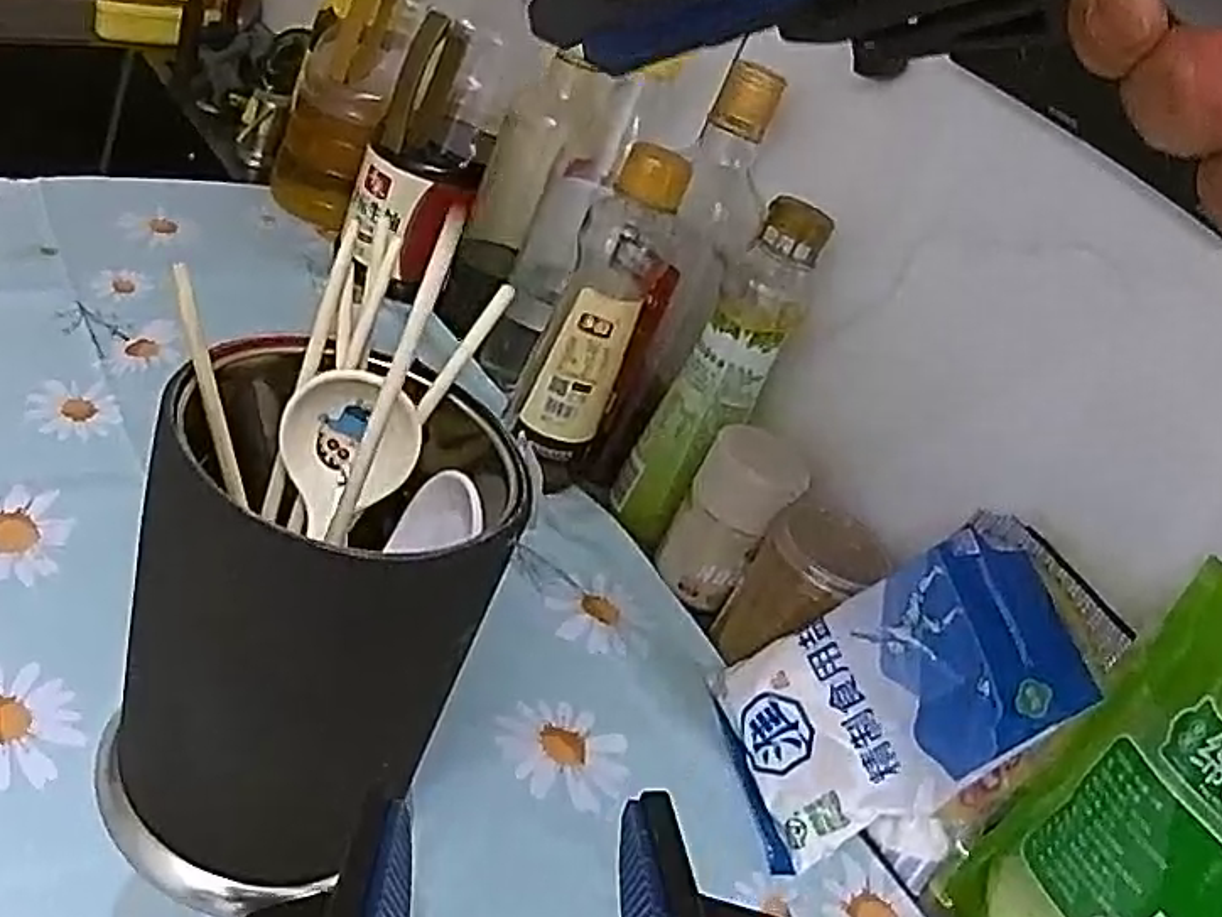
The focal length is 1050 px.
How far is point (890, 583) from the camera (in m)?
0.462
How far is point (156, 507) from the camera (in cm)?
26.9
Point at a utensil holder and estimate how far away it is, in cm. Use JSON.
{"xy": [286, 667], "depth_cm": 27.1}
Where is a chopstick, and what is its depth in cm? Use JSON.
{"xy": [201, 385], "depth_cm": 28.3}
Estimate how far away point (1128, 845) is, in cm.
37.4
